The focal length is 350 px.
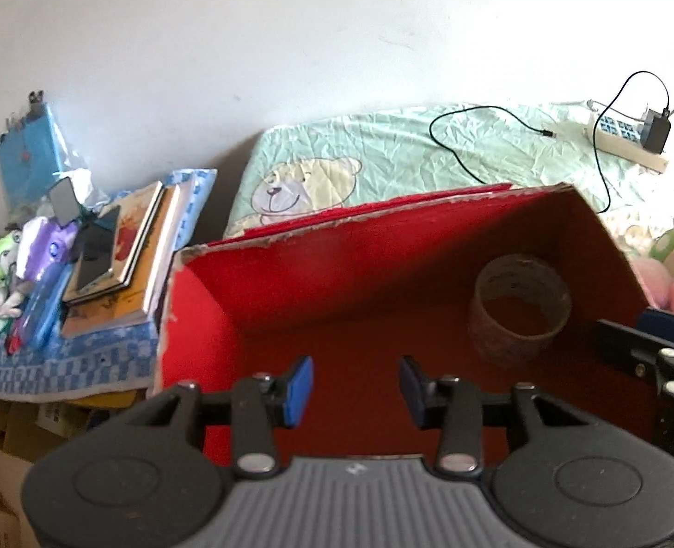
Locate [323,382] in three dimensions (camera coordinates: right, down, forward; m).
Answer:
(-0.012, 0.090, 0.278)

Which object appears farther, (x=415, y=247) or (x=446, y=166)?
(x=446, y=166)

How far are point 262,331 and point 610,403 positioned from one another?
0.977ft

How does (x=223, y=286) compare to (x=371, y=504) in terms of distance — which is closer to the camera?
(x=371, y=504)

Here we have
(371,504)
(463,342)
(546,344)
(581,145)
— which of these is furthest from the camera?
(581,145)

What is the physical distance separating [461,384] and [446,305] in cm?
21.2

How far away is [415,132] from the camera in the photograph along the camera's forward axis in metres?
0.498

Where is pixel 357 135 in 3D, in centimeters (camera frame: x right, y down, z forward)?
(3.0, -21.9, 51.4)

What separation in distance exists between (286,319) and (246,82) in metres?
0.439

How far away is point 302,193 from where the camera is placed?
443mm

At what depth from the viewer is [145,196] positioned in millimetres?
486

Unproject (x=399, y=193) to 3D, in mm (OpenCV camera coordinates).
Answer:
(76, -100, 414)

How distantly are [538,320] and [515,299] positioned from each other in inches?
1.19

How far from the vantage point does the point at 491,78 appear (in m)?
0.491

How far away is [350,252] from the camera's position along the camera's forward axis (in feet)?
0.779

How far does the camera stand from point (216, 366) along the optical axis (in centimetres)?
24.1

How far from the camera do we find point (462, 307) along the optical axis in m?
0.294

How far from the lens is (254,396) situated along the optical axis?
0.091m

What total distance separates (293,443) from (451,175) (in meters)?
0.366

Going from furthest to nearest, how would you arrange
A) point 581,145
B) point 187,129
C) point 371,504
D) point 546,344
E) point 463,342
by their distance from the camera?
point 187,129, point 581,145, point 463,342, point 546,344, point 371,504

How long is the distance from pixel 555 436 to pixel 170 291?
209 mm

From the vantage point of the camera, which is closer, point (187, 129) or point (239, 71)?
point (239, 71)

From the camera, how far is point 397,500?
0.049 m
